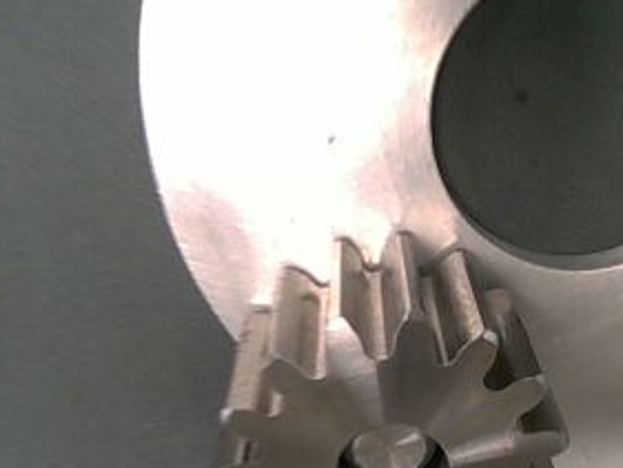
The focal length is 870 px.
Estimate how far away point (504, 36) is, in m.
0.135
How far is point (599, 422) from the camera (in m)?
0.162
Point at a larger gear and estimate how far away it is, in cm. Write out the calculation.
Position in the image: (393, 431)
Endpoints: (233, 381), (552, 455)
Size in the image = sqrt((552 - 233)^2 + (455 - 381)^2) = 327 px
Real size: about 4.8 cm
Depth = focal length * real size / size in the image = 870 * 4.8 / 327 = 12.8 cm
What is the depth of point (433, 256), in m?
0.145
